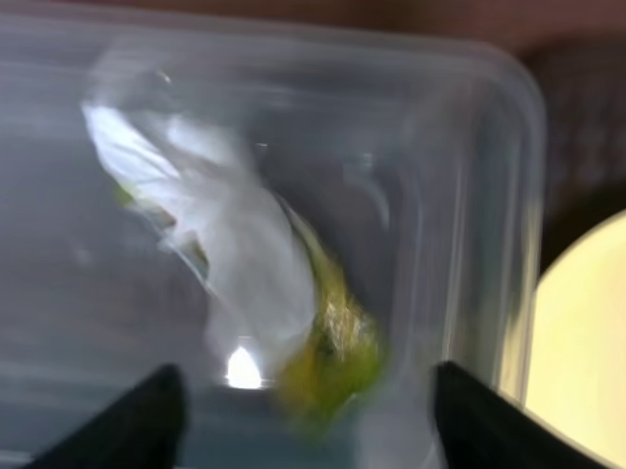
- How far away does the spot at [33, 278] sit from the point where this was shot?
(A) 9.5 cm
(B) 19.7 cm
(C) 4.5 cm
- (B) 19.7 cm
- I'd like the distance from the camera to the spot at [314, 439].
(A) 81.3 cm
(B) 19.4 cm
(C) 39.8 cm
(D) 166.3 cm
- (B) 19.4 cm
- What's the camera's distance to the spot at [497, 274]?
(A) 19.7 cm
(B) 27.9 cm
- (A) 19.7 cm
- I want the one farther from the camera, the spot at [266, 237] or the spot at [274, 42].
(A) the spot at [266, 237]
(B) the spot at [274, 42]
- (B) the spot at [274, 42]
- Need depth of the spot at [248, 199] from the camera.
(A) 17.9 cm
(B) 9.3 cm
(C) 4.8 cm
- (A) 17.9 cm
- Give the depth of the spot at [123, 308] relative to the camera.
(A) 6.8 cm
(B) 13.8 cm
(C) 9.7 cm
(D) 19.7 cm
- (D) 19.7 cm
